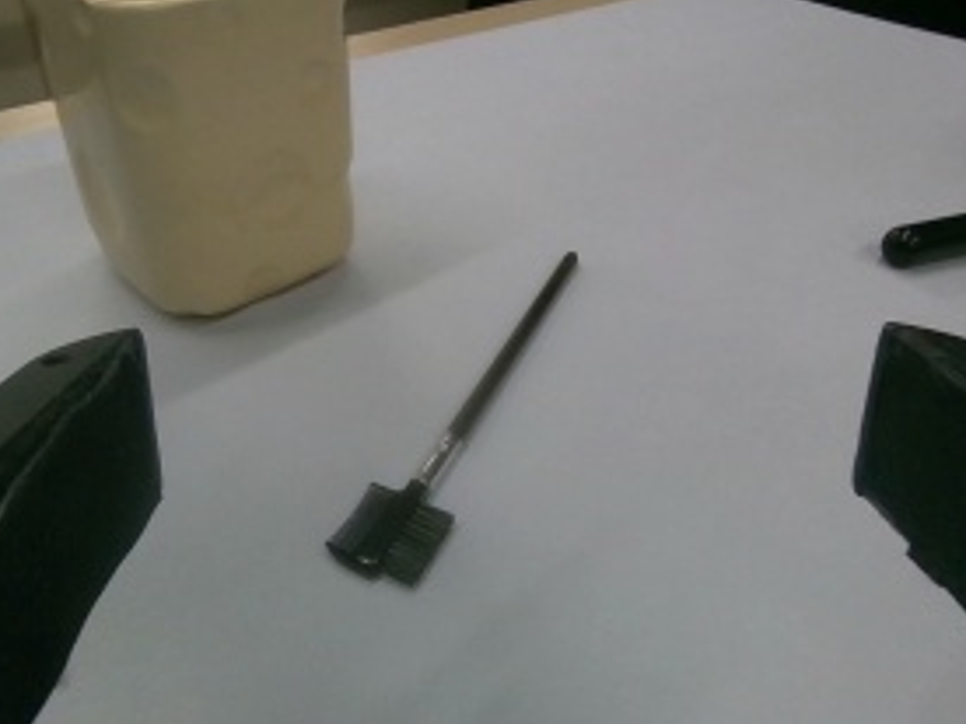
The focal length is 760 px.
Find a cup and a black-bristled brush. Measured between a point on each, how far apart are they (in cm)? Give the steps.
Cup: pixel (187, 19), depth ~ 20.4 cm
Black-bristled brush: pixel (386, 543), depth ~ 19.3 cm
Difference in the image plane ~ 14.8 cm
Depth difference = 20.4 - 19.3 = 1.1 cm
Total distance = sqrt(difference in the image plane**2 + depth difference**2) = sqrt(14.8**2 + 1.1**2) = 14.8 cm
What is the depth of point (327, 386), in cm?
24.3
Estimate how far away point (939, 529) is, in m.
0.08
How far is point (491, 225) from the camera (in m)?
0.33
